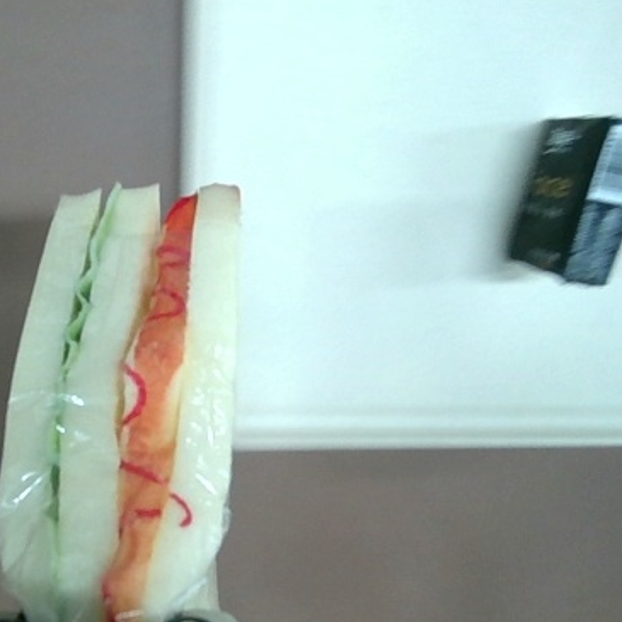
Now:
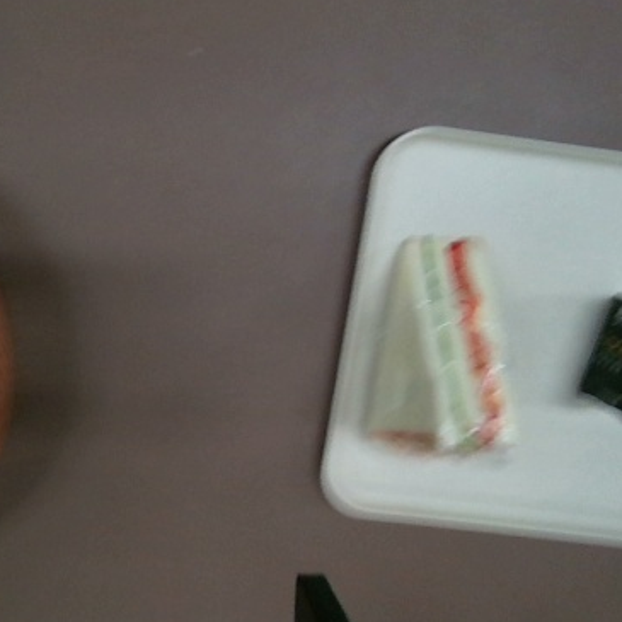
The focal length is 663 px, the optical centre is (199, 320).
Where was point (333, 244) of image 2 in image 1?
[153, 87]
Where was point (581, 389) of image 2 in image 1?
[509, 253]
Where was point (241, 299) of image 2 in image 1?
[38, 179]
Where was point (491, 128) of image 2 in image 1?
out of view
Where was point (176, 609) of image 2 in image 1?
hidden
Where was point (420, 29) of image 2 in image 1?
out of view
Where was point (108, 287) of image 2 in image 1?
out of view
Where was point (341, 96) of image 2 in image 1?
out of view
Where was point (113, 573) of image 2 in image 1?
out of view
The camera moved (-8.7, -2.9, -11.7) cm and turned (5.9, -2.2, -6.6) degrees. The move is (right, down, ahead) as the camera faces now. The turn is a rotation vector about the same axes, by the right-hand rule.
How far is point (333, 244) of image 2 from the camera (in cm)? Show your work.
Same point in image 1: (153, 87)
Lens distortion: small
Without the rotation = (153, 87) rotated by (-5.9, 2.2, 6.6) degrees = (202, 159)
Shift in x = 202 - 333 = -131 px
Pixels from centre = 202 - 199 = 3 px
Depth = (focal length * move right - pixels from centre * move ahead) / shift = (663 * (-8.7) - 3 * (-11.7)) / (-131) = (-5768.1 - (-35.1)) / (-131) = -5733 / (-131) = 43.8 cm
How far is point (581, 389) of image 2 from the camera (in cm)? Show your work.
Same point in image 1: (509, 253)
Lens distortion: small
Without the rotation = (509, 253) rotated by (-5.9, 2.2, 6.6) degrees = (542, 359)
Shift in x = 542 - 581 = -39 px
Pixels from centre = 542 - 199 = 343 px
Depth = (focal length * move right - pixels from centre * move ahead) / shift = (663 * (-8.7) - 343 * (-11.7)) / (-39) = (-5768.1 - (-4013.1)) / (-39) = -1755 / (-39) = 45.0 cm
